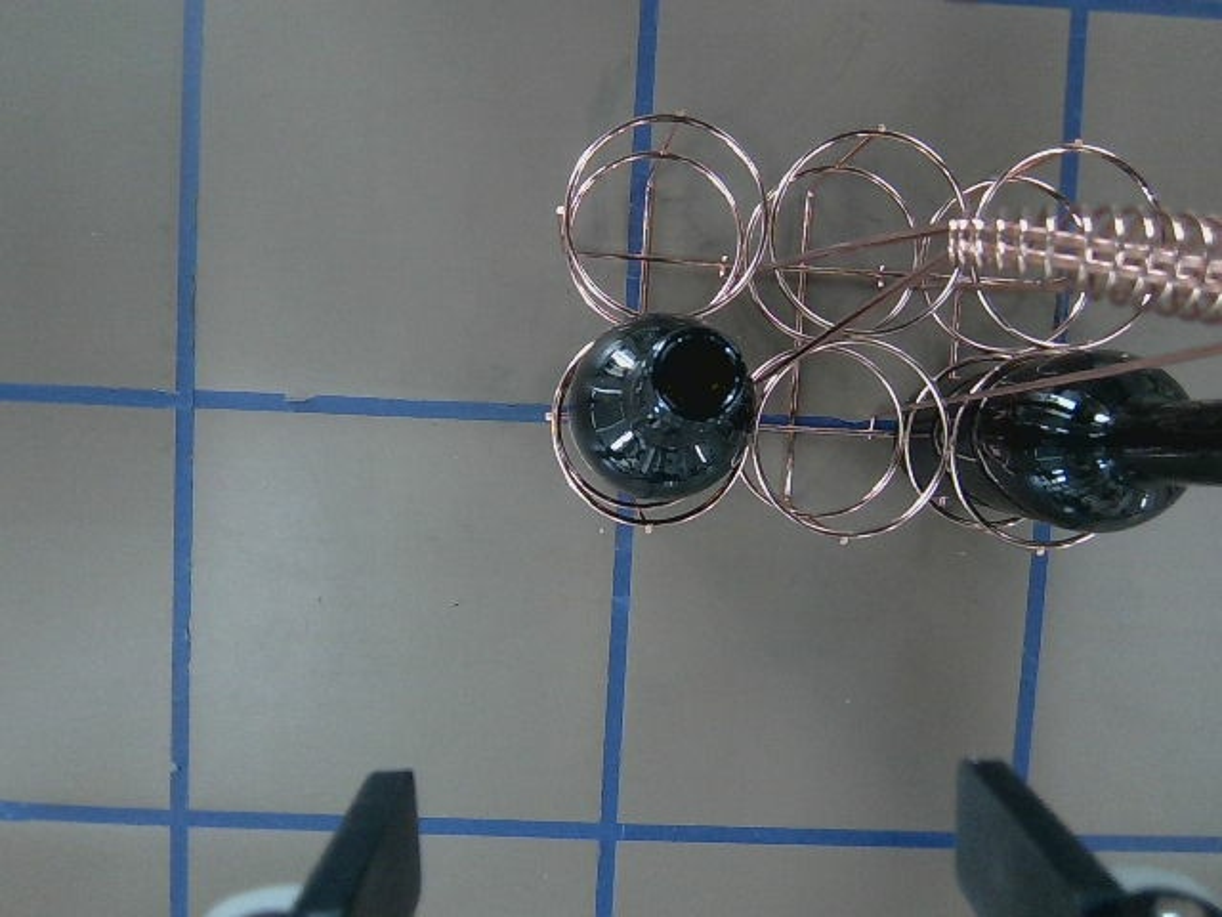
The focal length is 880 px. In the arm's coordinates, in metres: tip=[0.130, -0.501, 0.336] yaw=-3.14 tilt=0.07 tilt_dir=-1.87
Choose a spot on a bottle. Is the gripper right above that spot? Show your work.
Bottle: at (663, 390)
Spot straight below the gripper: (626, 547)
Offset right in the image ≈ 0.003 m
Offset up in the image ≈ 0.075 m
Image right, in the arm's axes = (cos(yaw), sin(yaw)) = (cos(-3.14), sin(-3.14)) = (-1.000, -0.002)
Image up, in the arm's axes = (-sin(yaw), cos(yaw)) = (0.002, -1.000)
Move = offset right × image right + offset up × image up = 0.003 × (-1.000, -0.002) + 0.075 × (0.002, -1.000) = (-0.003, -0.075) m
New position = tip + move = (0.130, -0.501) + (-0.003, -0.075) = (0.127, -0.576) m
Length of the move = √((-0.003)² + (-0.075)²) = 0.075 m
Lined up (within 0.02 m)? 0.075 ≥ 0.02, so no
